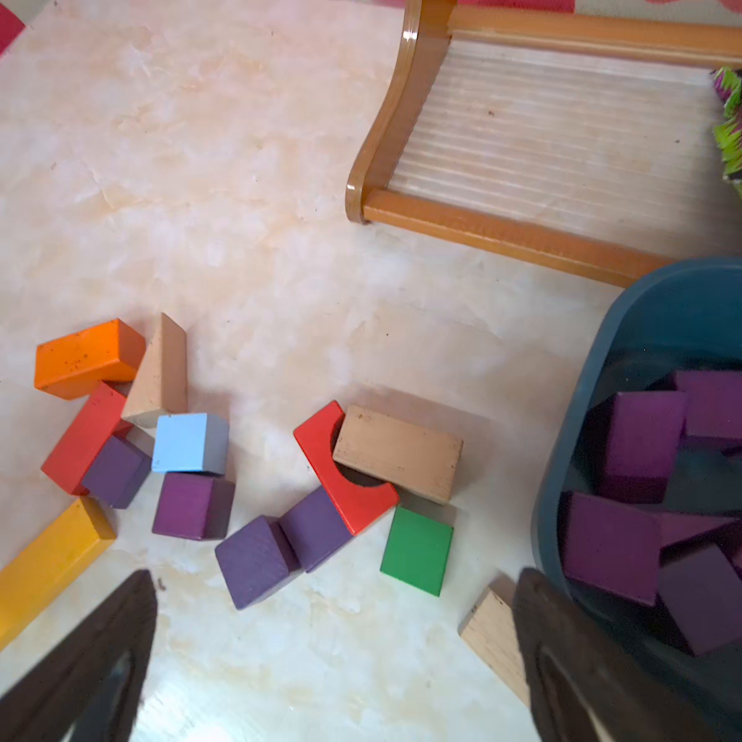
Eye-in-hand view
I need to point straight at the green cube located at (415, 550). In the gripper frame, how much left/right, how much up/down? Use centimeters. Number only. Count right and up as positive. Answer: [4.1, -8.1]
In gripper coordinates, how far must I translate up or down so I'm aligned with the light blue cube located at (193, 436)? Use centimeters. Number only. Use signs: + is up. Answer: -5.1
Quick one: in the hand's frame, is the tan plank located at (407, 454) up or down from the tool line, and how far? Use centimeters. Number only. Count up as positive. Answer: -4.4
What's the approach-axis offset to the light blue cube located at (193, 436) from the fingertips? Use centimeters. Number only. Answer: 12.4
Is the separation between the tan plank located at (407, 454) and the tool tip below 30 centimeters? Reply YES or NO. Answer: YES
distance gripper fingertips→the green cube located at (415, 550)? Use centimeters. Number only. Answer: 12.1
